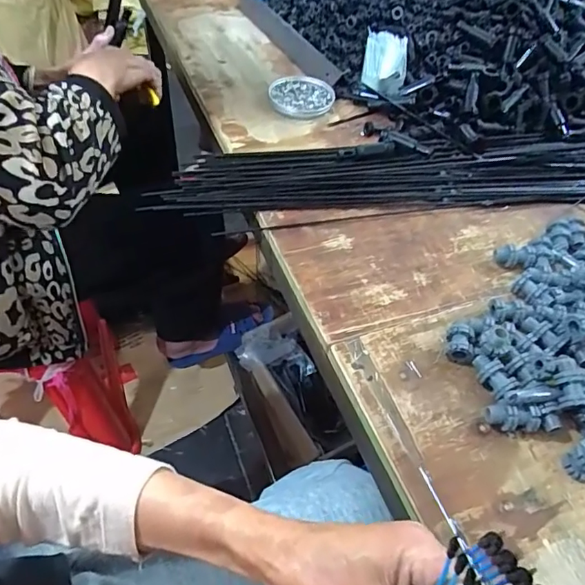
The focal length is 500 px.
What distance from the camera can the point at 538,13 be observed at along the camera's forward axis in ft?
2.354

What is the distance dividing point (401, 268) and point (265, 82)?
367 millimetres

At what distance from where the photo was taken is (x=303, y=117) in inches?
26.83

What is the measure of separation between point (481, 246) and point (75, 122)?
439 millimetres

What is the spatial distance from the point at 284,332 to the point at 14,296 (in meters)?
0.566

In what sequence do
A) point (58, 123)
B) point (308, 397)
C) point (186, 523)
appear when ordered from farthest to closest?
point (308, 397) → point (58, 123) → point (186, 523)

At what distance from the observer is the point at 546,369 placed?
0.403 metres

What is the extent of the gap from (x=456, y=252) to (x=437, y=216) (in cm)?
5.3

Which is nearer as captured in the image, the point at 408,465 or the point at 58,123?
the point at 408,465

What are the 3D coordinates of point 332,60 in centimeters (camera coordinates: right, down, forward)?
(6.0, -34.7, 75.4)

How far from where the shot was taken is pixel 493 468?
0.384m

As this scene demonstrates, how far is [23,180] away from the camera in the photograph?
460mm

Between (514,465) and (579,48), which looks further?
(579,48)

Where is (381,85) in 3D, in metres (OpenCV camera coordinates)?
(0.124, -0.289, 0.703)

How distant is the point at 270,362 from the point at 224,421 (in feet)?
0.771

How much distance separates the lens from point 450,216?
1.860ft

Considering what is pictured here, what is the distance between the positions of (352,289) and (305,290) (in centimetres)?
4.5

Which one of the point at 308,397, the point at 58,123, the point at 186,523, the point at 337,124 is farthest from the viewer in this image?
the point at 308,397

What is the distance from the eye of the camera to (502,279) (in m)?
0.512

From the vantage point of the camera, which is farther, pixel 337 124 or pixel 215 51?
pixel 215 51

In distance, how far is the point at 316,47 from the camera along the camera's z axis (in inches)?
29.93

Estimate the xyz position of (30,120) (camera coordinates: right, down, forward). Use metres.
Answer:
(-0.241, -0.158, 0.464)

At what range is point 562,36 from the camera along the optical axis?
709mm
